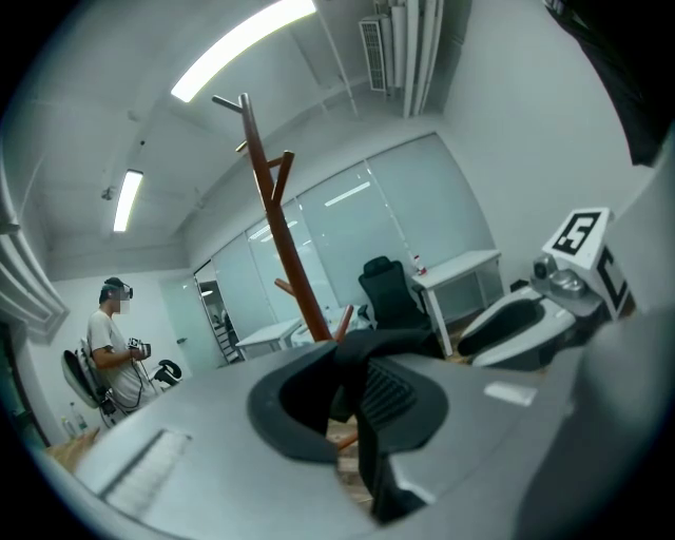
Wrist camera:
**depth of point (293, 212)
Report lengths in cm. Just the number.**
223.5

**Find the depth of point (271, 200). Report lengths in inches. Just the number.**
10.2

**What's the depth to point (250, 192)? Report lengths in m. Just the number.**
2.408

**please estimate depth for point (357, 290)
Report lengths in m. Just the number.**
2.069

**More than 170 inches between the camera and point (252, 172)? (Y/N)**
N

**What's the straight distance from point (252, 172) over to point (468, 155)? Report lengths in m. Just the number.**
3.415

